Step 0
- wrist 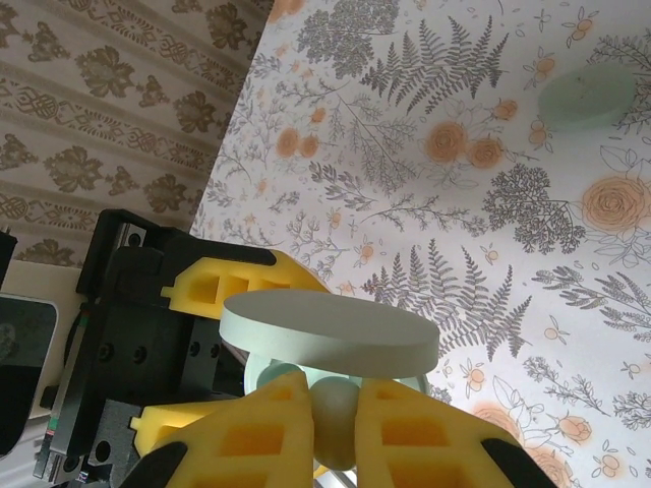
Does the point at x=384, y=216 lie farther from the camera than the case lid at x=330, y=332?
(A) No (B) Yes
B
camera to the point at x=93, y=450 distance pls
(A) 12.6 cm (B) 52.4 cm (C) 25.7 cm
A
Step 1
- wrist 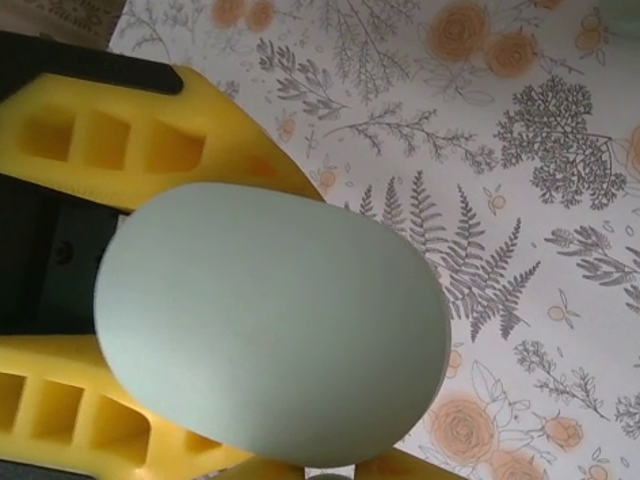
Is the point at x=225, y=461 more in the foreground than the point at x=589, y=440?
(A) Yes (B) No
A
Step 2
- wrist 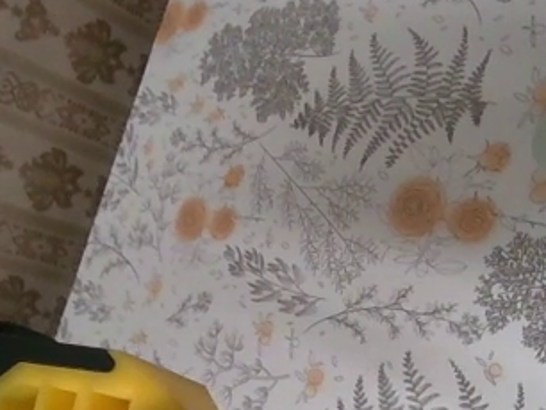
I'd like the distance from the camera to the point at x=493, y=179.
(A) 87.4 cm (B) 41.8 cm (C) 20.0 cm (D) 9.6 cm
B
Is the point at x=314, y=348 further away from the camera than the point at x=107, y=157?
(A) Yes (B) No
B
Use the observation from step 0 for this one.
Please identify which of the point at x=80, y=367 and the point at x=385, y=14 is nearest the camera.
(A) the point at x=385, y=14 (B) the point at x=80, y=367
B
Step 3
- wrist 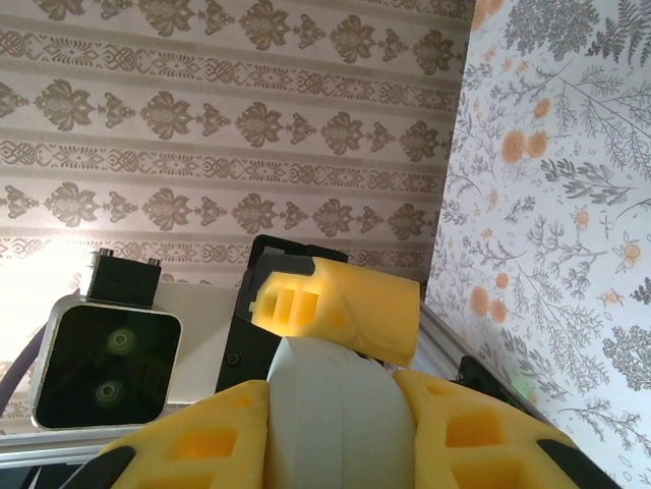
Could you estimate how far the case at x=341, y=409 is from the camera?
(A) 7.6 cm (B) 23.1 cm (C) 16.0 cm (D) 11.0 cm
A
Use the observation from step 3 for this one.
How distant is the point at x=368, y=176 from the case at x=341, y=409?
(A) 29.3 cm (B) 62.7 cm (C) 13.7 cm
B
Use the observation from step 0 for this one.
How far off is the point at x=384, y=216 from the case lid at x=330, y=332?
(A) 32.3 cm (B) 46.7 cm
A
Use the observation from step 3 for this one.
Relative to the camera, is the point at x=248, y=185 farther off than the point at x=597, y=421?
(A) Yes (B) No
A
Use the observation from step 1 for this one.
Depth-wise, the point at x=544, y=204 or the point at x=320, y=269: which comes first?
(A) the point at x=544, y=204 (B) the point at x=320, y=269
B
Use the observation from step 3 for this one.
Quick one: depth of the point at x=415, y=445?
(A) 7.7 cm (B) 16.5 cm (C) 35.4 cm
A
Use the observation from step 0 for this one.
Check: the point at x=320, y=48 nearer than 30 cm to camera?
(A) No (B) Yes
A
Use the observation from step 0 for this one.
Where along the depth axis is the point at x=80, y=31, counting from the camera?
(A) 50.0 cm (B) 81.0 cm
A
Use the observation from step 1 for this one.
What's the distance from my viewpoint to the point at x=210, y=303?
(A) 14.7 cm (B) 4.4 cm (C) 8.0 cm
C
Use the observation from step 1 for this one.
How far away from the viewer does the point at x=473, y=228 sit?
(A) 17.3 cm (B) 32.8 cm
B
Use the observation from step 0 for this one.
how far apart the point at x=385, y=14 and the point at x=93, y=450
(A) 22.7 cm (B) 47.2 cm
B
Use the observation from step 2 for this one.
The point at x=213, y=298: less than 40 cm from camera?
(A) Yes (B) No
B
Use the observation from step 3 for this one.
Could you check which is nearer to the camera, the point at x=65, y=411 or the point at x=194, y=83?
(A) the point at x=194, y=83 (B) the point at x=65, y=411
B
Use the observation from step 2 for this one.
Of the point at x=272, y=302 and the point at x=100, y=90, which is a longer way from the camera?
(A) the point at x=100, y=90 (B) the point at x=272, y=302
A
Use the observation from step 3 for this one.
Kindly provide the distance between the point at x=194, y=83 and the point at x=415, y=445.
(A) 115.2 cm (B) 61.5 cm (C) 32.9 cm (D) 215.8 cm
B
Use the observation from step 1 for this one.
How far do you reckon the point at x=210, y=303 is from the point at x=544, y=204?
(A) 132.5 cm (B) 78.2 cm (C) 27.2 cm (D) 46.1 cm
C
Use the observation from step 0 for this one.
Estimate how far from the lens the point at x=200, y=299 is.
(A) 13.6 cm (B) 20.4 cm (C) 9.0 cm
A
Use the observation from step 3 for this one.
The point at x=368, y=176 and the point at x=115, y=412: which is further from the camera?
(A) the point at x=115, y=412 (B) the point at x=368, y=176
B
